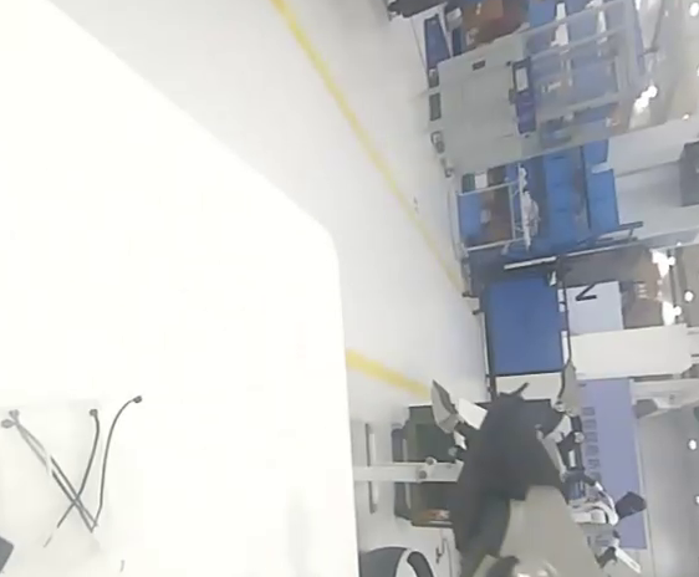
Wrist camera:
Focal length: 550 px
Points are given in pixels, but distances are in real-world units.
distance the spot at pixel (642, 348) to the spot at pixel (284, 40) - 4.83 meters
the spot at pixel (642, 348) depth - 6.10 meters
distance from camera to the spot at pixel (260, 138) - 2.34 meters
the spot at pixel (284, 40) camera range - 2.75 meters
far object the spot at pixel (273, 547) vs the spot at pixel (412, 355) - The spot at pixel (412, 355)
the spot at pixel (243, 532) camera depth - 0.50 meters
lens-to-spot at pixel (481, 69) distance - 5.20 meters
